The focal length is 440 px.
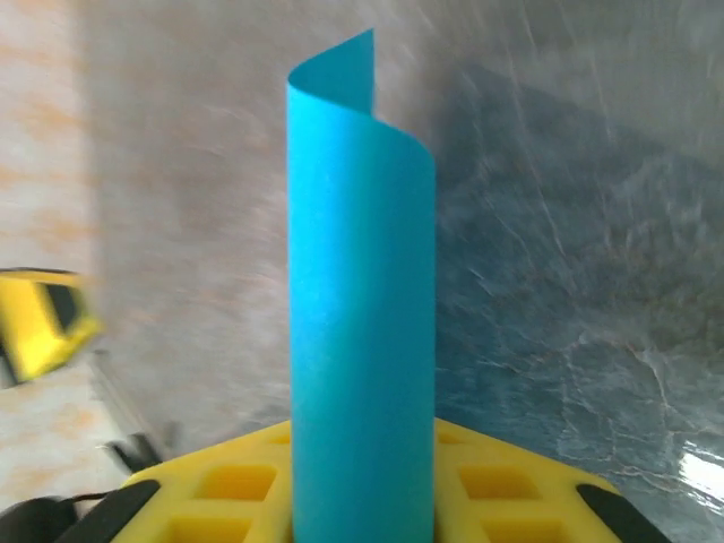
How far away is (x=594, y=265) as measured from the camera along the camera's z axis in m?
0.120

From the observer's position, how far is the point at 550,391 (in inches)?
5.28

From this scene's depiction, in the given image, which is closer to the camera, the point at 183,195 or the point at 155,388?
the point at 183,195

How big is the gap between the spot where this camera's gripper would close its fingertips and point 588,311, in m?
0.072

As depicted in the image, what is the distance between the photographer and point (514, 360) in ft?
0.464

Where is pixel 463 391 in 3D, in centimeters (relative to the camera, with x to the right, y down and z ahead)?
(3.5, 4.4, 15.8)

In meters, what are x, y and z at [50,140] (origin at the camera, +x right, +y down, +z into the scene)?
(-0.395, -0.158, 0.546)

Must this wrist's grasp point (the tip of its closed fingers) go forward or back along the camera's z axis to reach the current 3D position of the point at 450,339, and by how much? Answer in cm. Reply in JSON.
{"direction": "forward", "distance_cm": 6.6}

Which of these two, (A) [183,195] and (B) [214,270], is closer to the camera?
(B) [214,270]

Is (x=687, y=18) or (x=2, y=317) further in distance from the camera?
(x=2, y=317)

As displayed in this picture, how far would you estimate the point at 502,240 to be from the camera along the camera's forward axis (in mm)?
139

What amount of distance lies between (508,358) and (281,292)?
0.134m

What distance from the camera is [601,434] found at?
0.408ft

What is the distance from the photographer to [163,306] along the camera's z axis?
382mm

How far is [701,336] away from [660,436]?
2.9cm

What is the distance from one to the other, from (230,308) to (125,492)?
9.12 inches

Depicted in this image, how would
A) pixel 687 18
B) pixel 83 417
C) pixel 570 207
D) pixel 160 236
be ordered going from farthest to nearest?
pixel 83 417
pixel 160 236
pixel 570 207
pixel 687 18

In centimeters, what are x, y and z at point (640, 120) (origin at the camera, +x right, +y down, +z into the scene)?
(6.8, -3.6, 10.8)

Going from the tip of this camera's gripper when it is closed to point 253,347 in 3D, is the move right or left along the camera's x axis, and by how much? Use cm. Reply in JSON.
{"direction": "left", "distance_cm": 6.9}

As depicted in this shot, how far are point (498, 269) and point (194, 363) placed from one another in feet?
0.922

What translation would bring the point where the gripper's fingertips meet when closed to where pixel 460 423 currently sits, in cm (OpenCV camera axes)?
(3.4, 2.2, 6.7)

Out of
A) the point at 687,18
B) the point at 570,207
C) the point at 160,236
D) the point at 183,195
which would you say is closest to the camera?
the point at 687,18

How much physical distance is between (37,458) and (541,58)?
78.9 centimetres

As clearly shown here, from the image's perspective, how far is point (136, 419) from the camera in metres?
0.498

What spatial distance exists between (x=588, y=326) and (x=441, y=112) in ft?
0.272

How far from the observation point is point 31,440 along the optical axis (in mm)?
612

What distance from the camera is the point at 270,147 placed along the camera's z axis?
22.9 centimetres
